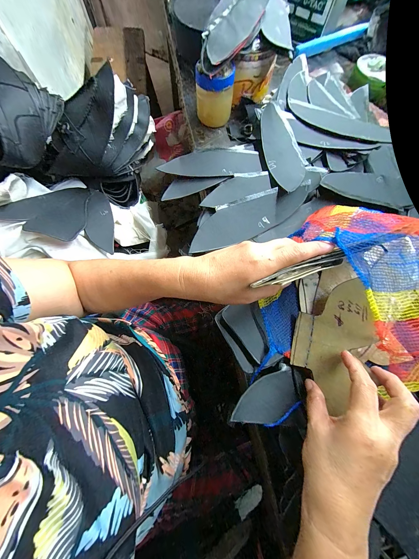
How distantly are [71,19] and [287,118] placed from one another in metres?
1.516

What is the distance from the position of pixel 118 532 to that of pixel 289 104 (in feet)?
2.164

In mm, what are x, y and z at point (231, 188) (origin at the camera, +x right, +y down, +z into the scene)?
(40, -160, 350)

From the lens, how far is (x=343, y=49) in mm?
558

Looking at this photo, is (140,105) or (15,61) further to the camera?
(15,61)

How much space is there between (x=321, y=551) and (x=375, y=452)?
8.4cm

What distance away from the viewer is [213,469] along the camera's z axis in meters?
0.414

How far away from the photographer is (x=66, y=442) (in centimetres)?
17.9

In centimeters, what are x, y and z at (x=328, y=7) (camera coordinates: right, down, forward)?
(29.3, -67.2, 48.0)

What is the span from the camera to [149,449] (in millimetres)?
263

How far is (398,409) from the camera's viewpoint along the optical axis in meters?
0.181

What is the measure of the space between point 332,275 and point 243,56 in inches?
17.20

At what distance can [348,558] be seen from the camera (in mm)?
154

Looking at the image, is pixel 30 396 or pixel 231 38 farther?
pixel 231 38

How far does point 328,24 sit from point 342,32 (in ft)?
0.222

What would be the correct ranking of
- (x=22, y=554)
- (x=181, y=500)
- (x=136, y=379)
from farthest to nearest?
(x=181, y=500), (x=136, y=379), (x=22, y=554)

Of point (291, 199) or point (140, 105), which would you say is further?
point (140, 105)

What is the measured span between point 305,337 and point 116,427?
0.244 meters

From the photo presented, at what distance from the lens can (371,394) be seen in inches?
7.37

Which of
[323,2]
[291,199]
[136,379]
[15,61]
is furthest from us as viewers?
[15,61]

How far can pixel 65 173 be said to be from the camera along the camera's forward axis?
1.630 feet

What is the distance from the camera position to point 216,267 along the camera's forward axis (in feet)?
0.694

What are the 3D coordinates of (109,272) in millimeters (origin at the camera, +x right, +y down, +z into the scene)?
(-132, -9, 264)
